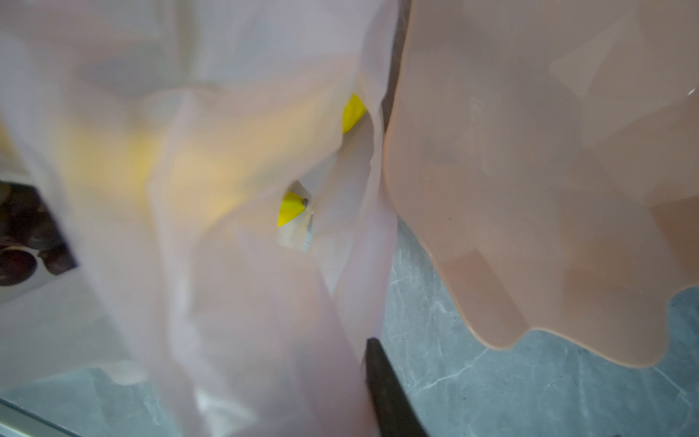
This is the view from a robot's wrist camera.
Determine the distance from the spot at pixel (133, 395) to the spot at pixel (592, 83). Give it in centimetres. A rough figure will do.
Straight line: 41 centimetres.
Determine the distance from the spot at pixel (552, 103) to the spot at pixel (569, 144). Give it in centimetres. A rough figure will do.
Straight line: 3 centimetres.
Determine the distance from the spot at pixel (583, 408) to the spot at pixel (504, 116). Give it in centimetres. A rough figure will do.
Straight line: 26 centimetres.
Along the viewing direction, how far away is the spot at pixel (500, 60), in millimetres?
About 168 millimetres from the camera.
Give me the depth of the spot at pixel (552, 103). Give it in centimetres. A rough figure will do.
It's 18 centimetres away.
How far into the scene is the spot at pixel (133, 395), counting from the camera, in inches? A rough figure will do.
It's about 8 inches away.
